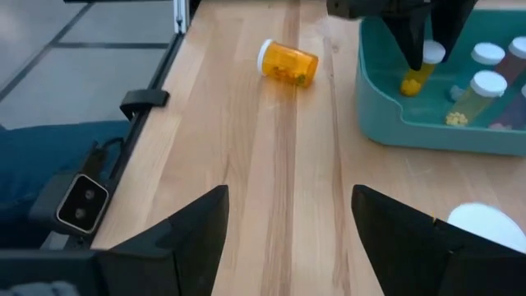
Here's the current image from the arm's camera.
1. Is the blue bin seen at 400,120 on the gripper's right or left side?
right
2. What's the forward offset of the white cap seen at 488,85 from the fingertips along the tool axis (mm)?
145 mm
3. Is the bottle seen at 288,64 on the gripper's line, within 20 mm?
no
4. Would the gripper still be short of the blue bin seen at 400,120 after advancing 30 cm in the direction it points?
no
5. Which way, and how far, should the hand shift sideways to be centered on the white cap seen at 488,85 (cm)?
right: 19.0 cm
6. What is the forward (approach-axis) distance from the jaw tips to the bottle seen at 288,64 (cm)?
24.7 cm
